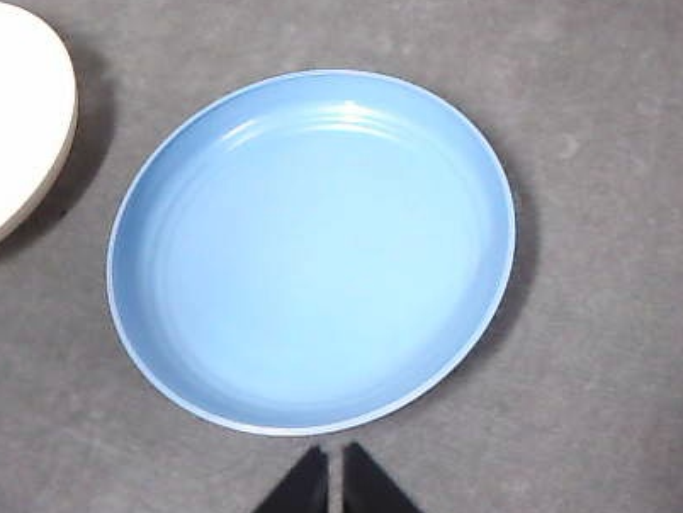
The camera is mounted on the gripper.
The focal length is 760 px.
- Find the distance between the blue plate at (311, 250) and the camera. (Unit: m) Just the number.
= 0.39
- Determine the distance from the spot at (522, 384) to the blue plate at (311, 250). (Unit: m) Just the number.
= 0.12
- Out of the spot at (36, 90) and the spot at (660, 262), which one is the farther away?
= spot at (36, 90)
